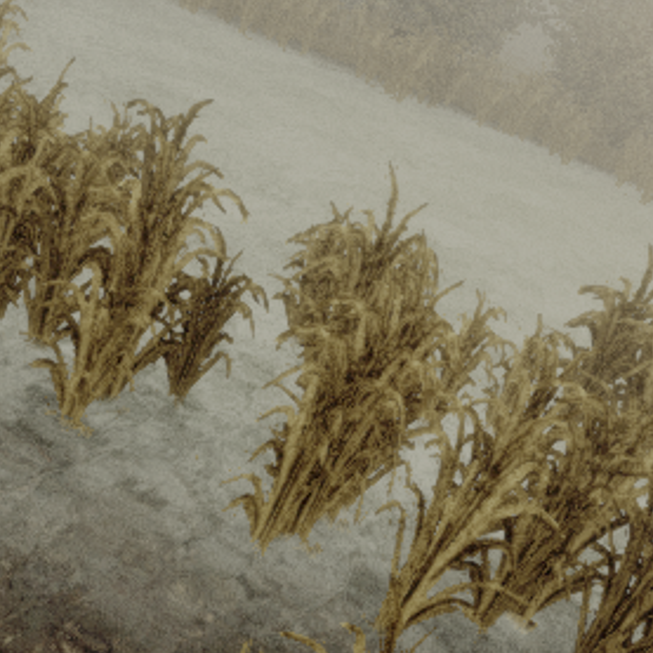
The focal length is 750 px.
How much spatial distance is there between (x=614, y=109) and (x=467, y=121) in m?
5.16

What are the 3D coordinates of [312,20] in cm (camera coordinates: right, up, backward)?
(-35, 807, -1914)

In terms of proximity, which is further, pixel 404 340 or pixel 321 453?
pixel 404 340

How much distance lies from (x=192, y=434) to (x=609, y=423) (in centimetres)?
275

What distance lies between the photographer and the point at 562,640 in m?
4.99

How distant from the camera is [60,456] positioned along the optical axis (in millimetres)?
4671

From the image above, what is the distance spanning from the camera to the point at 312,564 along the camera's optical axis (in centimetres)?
473

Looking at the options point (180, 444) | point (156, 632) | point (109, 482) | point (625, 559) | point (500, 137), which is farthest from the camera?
point (500, 137)

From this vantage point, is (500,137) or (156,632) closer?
(156,632)

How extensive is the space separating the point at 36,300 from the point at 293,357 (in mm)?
2339

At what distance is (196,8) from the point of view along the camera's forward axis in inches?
729

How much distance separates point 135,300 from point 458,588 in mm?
2434

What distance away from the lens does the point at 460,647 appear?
461 centimetres

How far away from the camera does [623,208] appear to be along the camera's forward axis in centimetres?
1889

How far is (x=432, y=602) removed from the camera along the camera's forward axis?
167 inches

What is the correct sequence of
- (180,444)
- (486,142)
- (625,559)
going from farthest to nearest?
(486,142)
(180,444)
(625,559)

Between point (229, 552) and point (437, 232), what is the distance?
309 inches

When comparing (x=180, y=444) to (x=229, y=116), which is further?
(x=229, y=116)

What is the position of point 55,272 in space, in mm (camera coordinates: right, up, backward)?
(-1841, 390, -5177)

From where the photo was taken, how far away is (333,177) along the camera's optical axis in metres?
11.8

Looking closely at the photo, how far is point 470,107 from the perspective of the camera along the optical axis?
876 inches

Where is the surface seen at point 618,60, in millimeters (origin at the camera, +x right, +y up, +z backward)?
(8899, 8140, -22091)

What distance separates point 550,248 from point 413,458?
8183 millimetres
